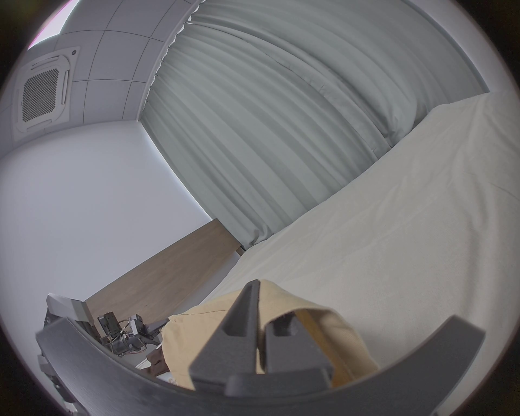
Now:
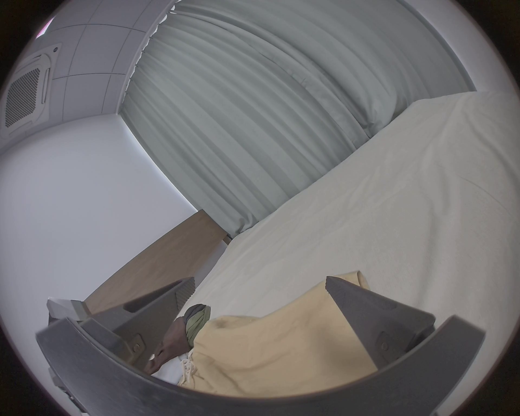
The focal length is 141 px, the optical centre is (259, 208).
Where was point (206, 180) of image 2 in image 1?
[222, 189]
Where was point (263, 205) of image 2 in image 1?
[279, 217]
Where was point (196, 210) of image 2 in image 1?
[210, 218]
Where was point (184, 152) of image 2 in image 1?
[201, 161]
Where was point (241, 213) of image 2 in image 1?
[256, 224]
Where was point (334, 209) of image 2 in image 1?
[357, 224]
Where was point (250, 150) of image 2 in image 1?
[267, 160]
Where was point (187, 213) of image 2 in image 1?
[201, 221]
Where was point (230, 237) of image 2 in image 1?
[243, 248]
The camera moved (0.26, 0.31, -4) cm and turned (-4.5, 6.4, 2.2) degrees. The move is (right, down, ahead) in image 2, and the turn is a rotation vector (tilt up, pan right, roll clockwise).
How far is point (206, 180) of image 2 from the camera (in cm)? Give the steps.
Match in image 1: (222, 189)
Lens distortion: small
Without the rotation = (222, 189) rotated by (4.5, -6.4, -2.2) degrees = (203, 178)
Parallax in x = 203 - 206 = -3 px, too small to triangulate
Estimated depth ~ 127.0 cm
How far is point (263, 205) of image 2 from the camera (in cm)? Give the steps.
Match in image 1: (279, 217)
Lens distortion: small
Without the rotation = (279, 217) rotated by (4.5, -6.4, -2.2) degrees = (263, 205)
Parallax in x = 263 - 263 = 0 px, too small to triangulate
Estimated depth ~ 125.3 cm
